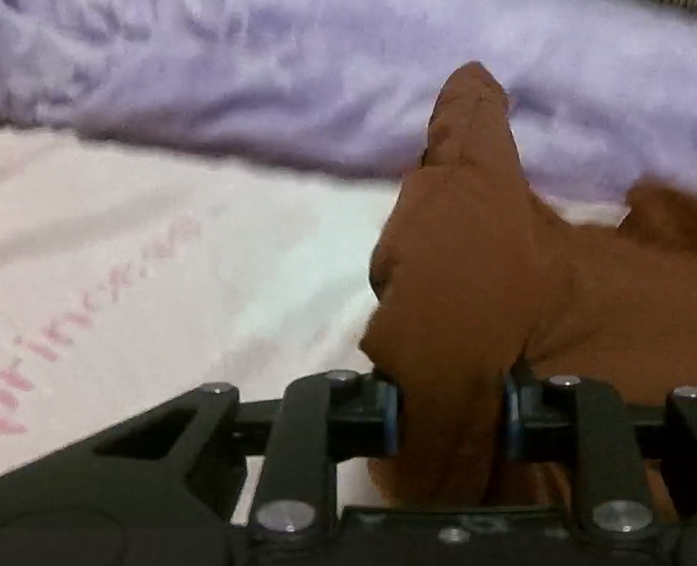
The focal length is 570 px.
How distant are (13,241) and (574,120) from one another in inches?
18.78

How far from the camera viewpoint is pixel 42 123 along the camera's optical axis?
47.8cm

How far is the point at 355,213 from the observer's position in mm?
419

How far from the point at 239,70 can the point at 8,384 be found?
324mm

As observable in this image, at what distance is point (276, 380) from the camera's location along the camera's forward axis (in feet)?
0.95

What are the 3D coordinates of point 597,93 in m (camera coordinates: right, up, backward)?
(0.236, 0.181, -0.493)

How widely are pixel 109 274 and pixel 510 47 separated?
1.667 feet

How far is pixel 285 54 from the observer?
492 millimetres

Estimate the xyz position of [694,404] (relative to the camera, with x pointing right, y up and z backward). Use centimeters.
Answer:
(5.7, -2.2, -8.3)

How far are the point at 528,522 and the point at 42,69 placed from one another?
22.84 inches

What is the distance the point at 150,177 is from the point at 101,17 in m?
0.28

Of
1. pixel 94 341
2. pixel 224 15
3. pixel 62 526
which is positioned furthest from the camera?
pixel 224 15

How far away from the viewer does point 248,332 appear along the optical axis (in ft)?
1.03

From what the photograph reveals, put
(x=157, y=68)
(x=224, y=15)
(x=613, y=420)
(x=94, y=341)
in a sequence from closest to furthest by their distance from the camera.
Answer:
1. (x=613, y=420)
2. (x=94, y=341)
3. (x=157, y=68)
4. (x=224, y=15)

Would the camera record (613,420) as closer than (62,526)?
No

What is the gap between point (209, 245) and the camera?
1.229 ft

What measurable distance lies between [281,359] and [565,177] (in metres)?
0.30

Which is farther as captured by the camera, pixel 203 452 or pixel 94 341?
pixel 94 341

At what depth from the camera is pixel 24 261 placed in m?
0.34

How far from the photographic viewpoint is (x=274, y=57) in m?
0.48

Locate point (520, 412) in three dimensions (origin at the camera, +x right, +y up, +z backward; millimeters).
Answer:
(30, -24, -100)

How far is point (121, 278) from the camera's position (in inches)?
13.28

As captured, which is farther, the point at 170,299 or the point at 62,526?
the point at 170,299
